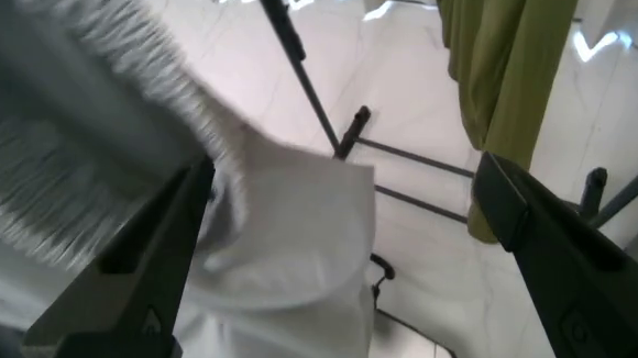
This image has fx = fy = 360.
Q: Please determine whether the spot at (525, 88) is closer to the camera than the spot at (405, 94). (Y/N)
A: Y
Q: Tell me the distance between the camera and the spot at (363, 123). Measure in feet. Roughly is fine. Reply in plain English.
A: The camera is 4 ft from the spot at (363, 123).
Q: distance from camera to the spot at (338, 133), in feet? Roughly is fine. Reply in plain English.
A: Looks like 4 ft.
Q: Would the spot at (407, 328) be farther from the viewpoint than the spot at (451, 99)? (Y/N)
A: N
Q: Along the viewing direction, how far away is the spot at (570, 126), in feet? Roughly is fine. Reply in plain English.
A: The depth is 3 ft.
